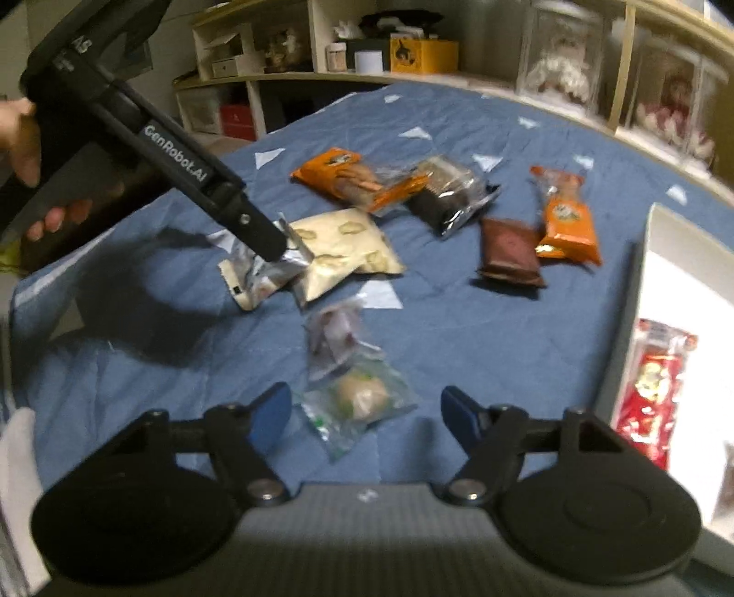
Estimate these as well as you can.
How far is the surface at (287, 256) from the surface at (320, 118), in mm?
Just about 337 mm.
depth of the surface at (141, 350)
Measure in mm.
Close to 213 mm.
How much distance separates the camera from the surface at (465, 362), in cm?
That's 21.0 cm.
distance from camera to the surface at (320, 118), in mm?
Maybe 450 mm.
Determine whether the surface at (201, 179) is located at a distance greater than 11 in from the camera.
No
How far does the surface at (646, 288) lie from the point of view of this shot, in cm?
Estimated at 23.1 cm.
